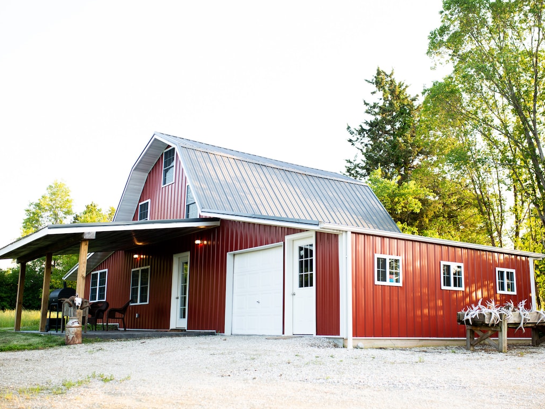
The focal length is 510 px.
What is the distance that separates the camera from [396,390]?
15.9 ft

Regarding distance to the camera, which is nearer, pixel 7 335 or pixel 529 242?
pixel 7 335

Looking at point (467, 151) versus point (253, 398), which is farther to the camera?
point (467, 151)

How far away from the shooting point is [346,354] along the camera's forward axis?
7842mm

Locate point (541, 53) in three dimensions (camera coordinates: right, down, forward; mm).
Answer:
(8338, -4690, 15586)

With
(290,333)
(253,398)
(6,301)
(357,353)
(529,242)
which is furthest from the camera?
(6,301)

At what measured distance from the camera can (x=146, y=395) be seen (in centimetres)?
456

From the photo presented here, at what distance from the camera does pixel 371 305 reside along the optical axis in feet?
31.4

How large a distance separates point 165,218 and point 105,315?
16.0 ft

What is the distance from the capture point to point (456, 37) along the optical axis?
53.3 ft

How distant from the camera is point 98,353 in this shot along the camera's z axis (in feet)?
27.5

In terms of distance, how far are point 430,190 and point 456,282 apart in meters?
15.7

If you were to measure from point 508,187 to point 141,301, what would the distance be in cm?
1243

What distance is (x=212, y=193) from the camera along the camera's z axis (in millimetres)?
12945

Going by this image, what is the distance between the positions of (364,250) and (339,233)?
0.61 meters

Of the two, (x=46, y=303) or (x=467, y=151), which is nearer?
(x=46, y=303)

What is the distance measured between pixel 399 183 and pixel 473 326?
61.7 feet

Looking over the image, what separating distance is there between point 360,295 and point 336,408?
18.0 feet

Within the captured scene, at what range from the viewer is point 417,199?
87.0ft

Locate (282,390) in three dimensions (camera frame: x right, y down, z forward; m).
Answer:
(0.09, 1.75, 4.84)

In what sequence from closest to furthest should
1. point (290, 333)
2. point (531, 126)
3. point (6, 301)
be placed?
point (290, 333) < point (531, 126) < point (6, 301)

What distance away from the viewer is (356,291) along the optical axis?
9359 mm

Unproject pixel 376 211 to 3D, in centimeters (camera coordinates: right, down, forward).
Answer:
(327, 21, 1603)
